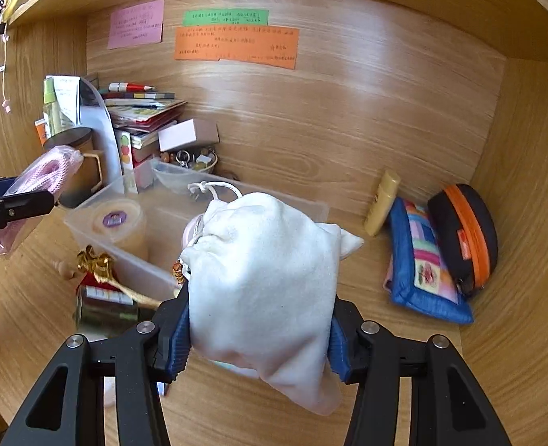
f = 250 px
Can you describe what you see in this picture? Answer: Your black gripper holds a bunched white cloth over a wooden desk with a clear plastic bin, a mug, stacked papers and books, two small cases, and coloured notes on the wooden back panel.
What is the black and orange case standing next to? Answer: A colourful blue pouch.
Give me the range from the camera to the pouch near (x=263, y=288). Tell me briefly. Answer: Roughly 8 centimeters.
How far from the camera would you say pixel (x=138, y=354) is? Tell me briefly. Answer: Roughly 6 centimeters.
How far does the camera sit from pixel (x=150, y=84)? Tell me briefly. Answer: Pixel (x=150, y=84) sits about 36 centimeters away.
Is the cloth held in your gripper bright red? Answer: No, the cloth is white.
